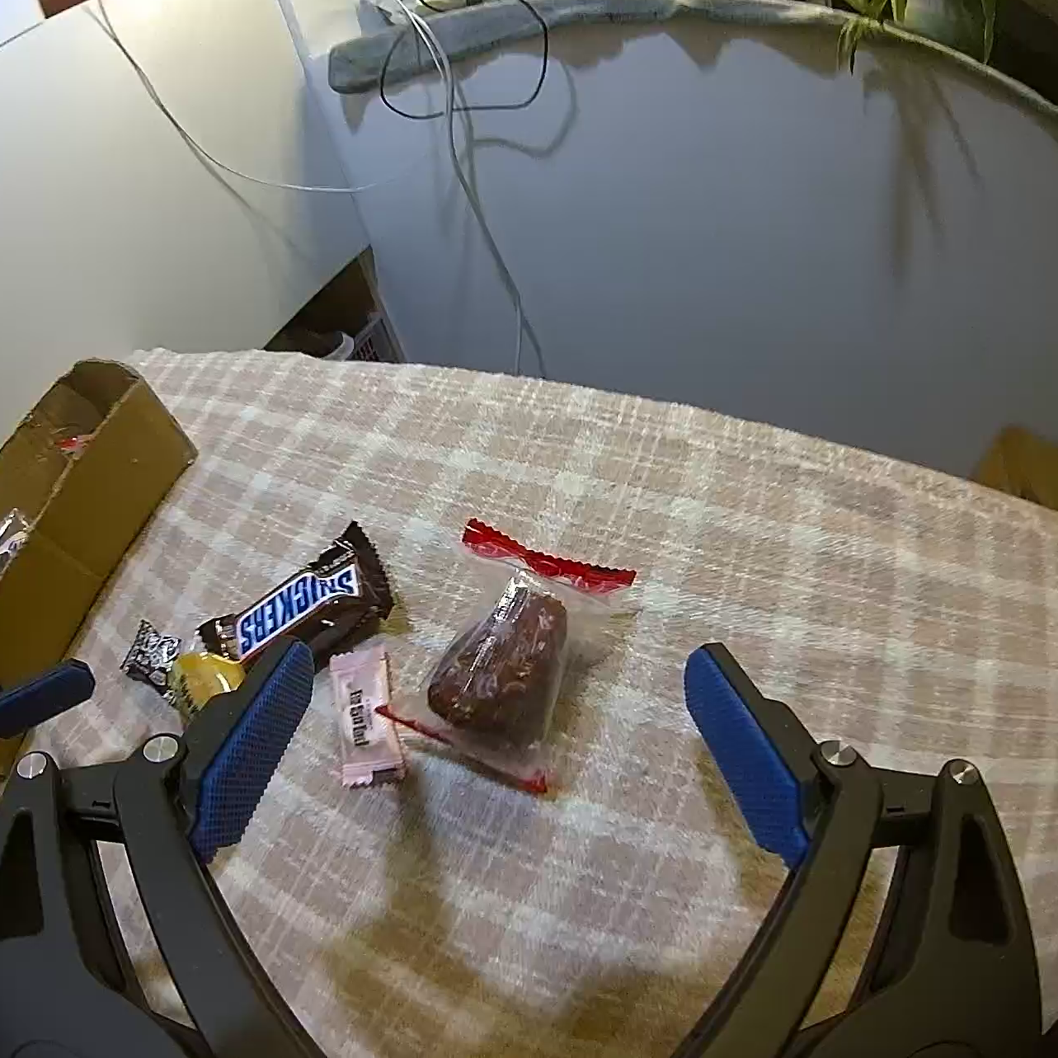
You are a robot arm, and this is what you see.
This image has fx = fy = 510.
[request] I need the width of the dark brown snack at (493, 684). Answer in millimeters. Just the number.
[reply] 32
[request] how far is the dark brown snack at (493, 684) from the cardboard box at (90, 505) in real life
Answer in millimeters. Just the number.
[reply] 228
